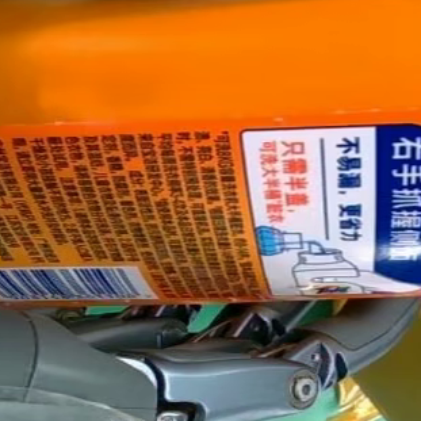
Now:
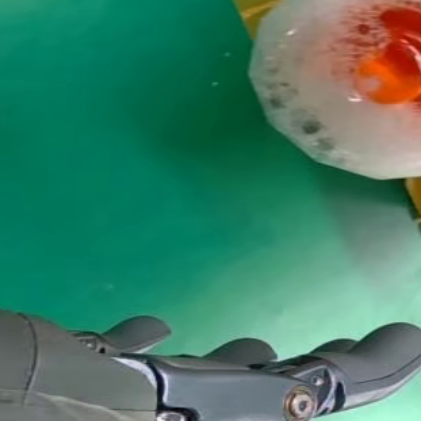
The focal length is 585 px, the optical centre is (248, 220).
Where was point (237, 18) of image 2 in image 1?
hidden
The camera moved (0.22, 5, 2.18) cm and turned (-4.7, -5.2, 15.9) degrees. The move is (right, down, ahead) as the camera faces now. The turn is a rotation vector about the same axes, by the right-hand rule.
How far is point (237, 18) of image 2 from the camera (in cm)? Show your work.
Match in image 1: hidden, so can't triangulate
Depth ≈ 25.9 cm
